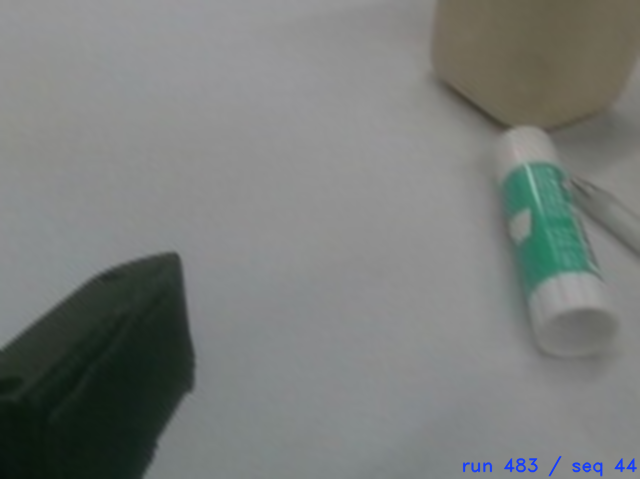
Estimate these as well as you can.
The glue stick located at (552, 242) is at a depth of 19 cm.
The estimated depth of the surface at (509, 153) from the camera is 24 cm.
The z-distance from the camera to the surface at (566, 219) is 20 cm.
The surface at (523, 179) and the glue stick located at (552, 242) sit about 4 cm from each other.
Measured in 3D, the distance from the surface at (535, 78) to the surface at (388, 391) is 15 cm.
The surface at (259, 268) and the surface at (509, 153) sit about 11 cm from each other.
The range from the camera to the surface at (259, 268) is 21 cm.
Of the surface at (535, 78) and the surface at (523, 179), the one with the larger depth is the surface at (535, 78).
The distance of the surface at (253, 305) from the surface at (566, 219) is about 11 cm.
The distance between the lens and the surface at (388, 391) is 18 cm.
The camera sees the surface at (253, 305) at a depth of 20 cm.
